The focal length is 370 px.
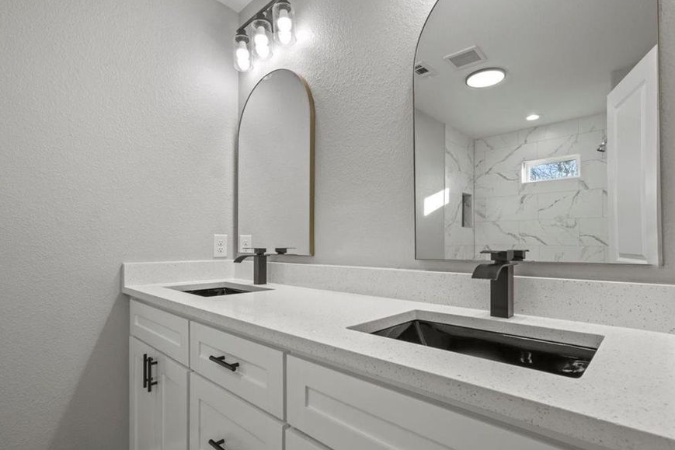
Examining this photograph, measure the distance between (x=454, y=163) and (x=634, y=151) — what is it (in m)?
0.46

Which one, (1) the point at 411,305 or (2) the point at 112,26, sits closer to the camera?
(1) the point at 411,305

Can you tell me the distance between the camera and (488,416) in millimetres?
534

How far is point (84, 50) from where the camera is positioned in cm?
162

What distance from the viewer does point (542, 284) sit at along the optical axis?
0.97 m

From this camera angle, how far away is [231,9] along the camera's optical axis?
7.02 feet

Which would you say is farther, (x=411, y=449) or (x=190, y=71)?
(x=190, y=71)

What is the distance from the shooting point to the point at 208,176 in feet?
6.57

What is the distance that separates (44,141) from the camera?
1.51 m

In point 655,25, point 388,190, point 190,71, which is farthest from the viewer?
point 190,71

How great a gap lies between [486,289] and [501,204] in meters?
0.25

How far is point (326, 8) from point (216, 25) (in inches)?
30.5

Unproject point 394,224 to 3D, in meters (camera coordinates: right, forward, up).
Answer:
(0.21, 1.36, 0.00)

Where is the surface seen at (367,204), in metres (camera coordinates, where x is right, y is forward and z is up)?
(0.12, 1.45, 0.08)

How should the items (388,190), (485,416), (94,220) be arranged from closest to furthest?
(485,416) < (388,190) < (94,220)

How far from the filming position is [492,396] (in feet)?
1.65

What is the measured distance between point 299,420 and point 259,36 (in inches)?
68.9

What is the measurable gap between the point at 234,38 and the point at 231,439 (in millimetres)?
2003

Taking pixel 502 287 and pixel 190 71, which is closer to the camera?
pixel 502 287

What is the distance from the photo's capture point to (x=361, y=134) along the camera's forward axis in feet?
4.85

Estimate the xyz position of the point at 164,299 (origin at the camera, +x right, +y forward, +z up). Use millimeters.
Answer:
(-606, 1307, -261)

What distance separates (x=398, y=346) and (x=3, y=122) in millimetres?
1677

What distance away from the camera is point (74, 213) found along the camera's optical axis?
1.57 metres
